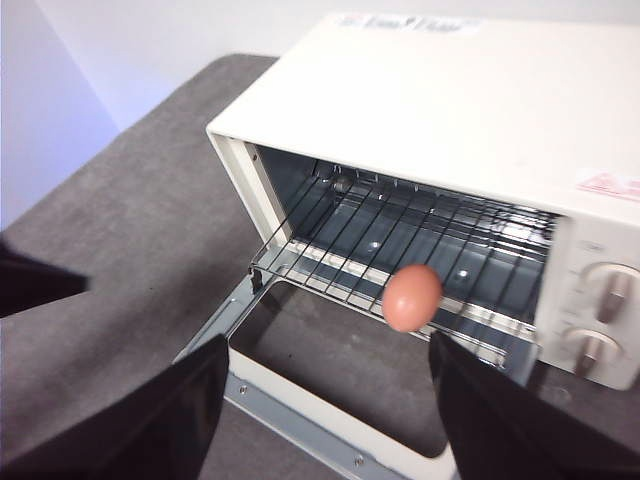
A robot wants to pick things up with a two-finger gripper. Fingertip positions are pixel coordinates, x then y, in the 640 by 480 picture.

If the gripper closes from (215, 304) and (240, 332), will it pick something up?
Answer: Yes

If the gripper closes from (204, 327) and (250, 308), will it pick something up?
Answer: No

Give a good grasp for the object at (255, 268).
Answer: [[219, 299], [248, 323]]

